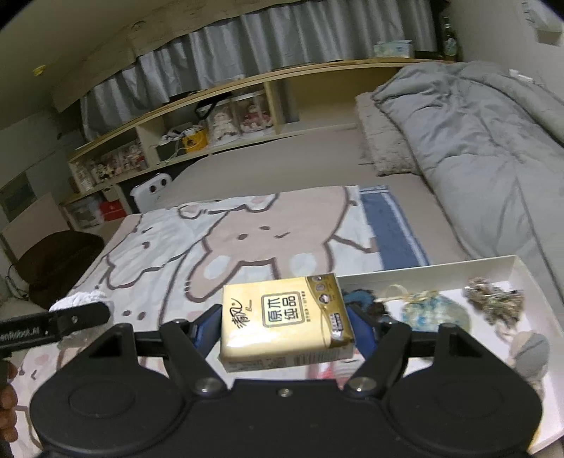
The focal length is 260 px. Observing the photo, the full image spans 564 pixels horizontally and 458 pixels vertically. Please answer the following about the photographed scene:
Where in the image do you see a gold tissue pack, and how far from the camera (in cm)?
[286, 324], 11.7 cm

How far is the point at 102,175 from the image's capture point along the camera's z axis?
1.308m

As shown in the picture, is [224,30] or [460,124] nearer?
[460,124]

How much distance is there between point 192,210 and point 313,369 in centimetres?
54.6

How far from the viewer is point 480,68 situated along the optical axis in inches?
19.93

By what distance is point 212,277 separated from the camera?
450 millimetres

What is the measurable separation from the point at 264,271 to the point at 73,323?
33.4cm

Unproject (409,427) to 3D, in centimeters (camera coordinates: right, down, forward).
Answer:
(2.4, 3.6, 3.9)

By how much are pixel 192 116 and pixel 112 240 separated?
0.897 metres

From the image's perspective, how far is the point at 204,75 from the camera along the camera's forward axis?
111.2 centimetres

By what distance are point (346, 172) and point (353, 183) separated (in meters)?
0.075

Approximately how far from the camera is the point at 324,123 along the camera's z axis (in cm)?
109.1

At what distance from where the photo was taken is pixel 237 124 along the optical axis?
1.119 metres

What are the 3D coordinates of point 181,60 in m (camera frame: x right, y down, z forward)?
(-0.590, -1.021, 1.100)

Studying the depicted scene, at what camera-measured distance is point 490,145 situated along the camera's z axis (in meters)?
0.414

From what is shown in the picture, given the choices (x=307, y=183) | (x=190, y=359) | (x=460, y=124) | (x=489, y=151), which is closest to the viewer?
(x=190, y=359)

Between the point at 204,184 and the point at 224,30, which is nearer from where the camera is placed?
the point at 204,184

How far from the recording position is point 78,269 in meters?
0.922

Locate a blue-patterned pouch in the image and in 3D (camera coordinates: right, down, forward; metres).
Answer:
[435,314], at (0.172, 0.081, 0.264)
